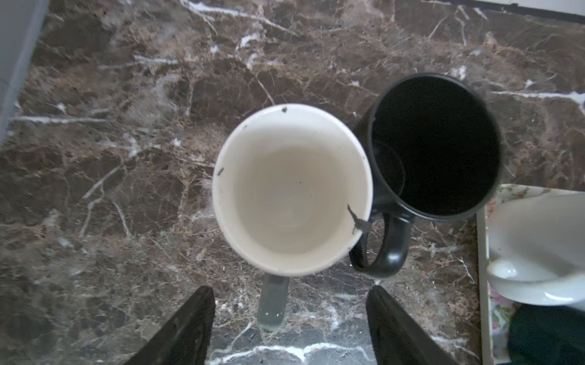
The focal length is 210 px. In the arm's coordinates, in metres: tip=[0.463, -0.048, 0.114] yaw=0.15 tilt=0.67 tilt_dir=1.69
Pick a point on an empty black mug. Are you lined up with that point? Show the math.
Empty black mug: pixel (433, 145)
Where the gripper would land if lowered vertically: (287, 291)
Error right in the image ~ 0.109 m
Error up in the image ~ 0.087 m
Image right, in the arm's axes = (cos(yaw), sin(yaw)) = (cos(0.15), sin(0.15)) = (0.989, 0.149)
Image up, in the arm's axes = (-sin(yaw), cos(yaw)) = (-0.149, 0.989)
Move = error right * image right + error up * image up = 0.109 * (0.989, 0.149) + 0.087 * (-0.149, 0.989) = (0.095, 0.102) m
New position = tip + move = (0.463, -0.048) + (0.095, 0.102) = (0.558, 0.054) m
Length of the move = sqrt(0.095**2 + 0.102**2) = 0.139 m
Lined up (within 0.02 m)? 0.139 >= 0.02, so no
